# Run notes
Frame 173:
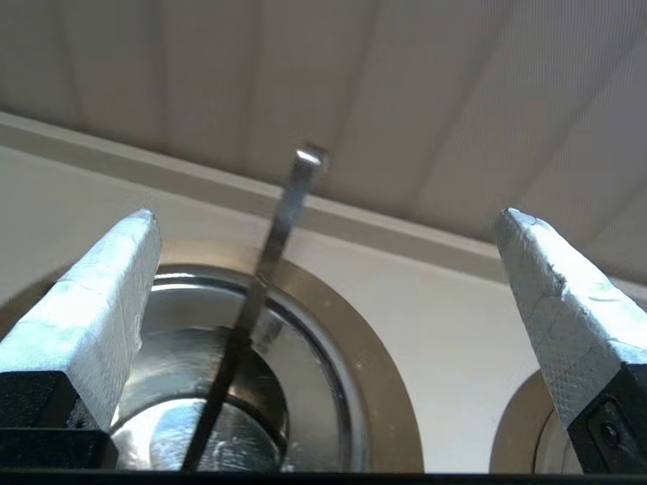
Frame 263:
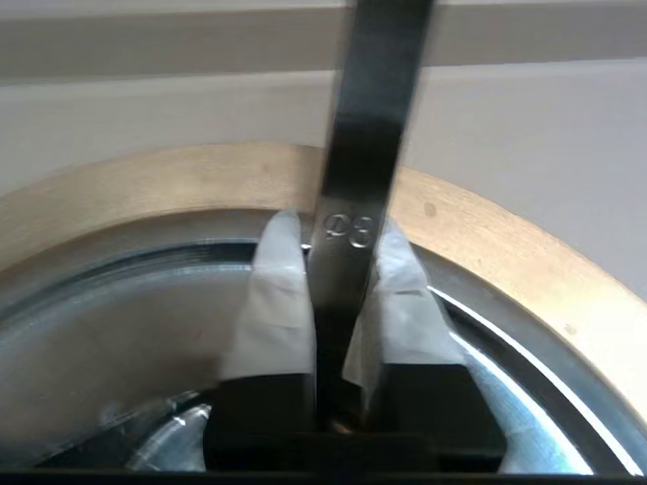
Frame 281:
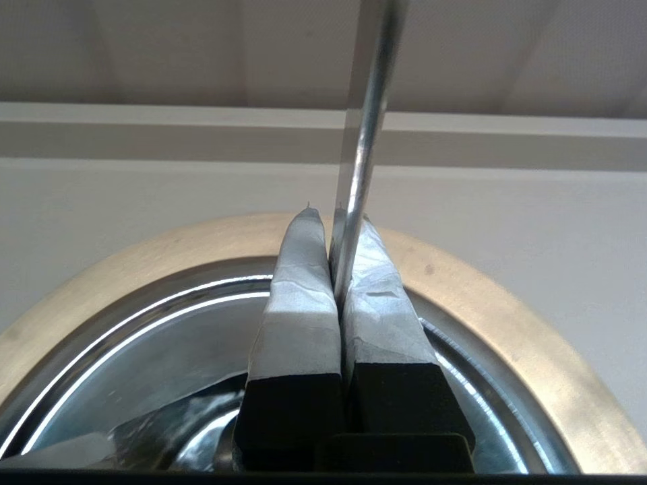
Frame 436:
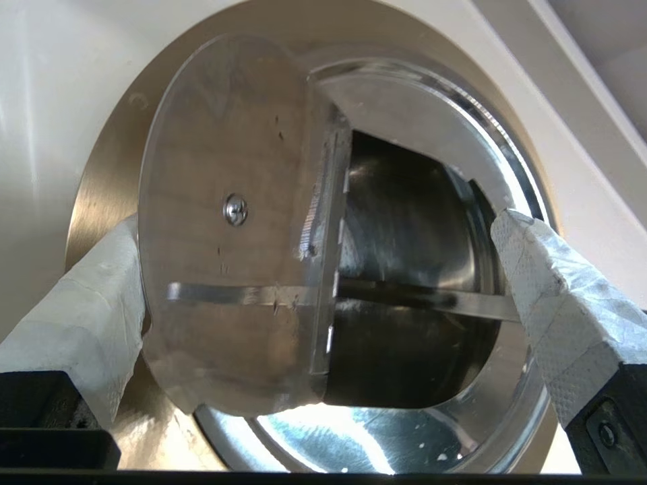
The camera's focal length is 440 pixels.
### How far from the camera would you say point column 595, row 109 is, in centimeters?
From where the picture was taken, point column 595, row 109 is about 33 centimetres away.

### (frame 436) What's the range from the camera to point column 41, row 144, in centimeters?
By my estimate, point column 41, row 144 is 16 centimetres from the camera.

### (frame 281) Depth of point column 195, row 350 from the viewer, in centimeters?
The photo places point column 195, row 350 at a depth of 19 centimetres.

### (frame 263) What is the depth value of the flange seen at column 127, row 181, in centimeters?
Measured from the camera, the flange seen at column 127, row 181 is 14 centimetres away.

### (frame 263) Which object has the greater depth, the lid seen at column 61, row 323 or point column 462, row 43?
Of the lid seen at column 61, row 323 and point column 462, row 43, the camera is farther from point column 462, row 43.

